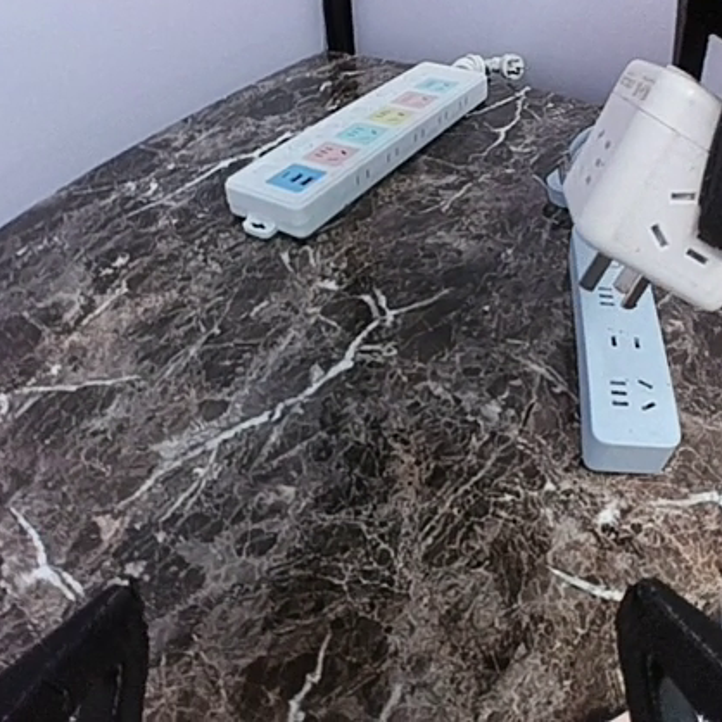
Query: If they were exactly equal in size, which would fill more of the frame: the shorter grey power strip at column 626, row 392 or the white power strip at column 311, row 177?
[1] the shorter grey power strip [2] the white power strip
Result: 1
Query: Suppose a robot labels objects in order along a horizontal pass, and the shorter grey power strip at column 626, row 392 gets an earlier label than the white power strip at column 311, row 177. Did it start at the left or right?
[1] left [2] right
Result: 2
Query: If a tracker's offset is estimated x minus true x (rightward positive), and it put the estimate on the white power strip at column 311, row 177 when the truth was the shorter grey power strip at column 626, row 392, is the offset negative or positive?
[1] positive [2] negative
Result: 2
